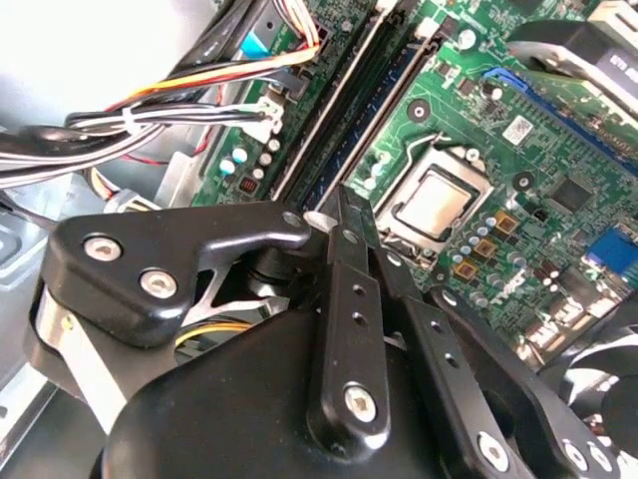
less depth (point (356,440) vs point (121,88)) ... point (356,440)
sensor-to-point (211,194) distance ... 22.6 cm
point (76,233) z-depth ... 7.5 cm
